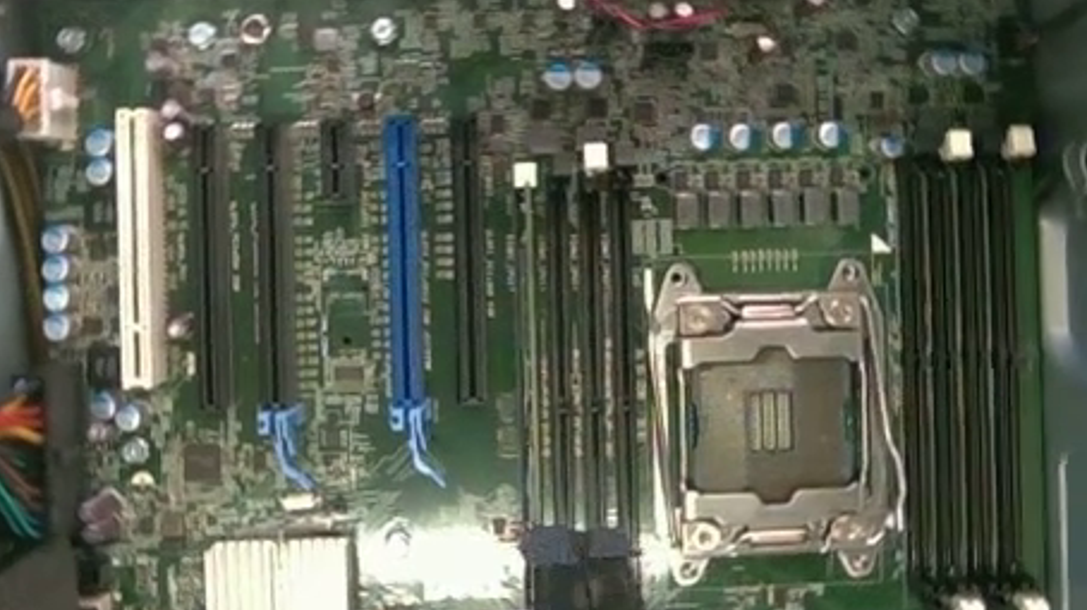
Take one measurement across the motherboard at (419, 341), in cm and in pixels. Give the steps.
Physical size ≈ 31.2 cm
Endpoints: (80, 359), (1034, 311)
Size in pixels = √((1034 - 80)² + (359 - 311)²) = 955 px
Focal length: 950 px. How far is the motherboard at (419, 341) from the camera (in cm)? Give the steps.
Distance = focal length · physical size / size in pixels = 950 · 31.2 / 955 = 31.0 cm
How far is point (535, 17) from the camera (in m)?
0.310
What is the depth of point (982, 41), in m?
0.314
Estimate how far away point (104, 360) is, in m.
0.299
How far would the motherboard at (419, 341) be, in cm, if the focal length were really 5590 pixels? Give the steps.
Distance = focal length · physical size / size in pixels = 5590 · 31.2 / 955 = 182.6 cm
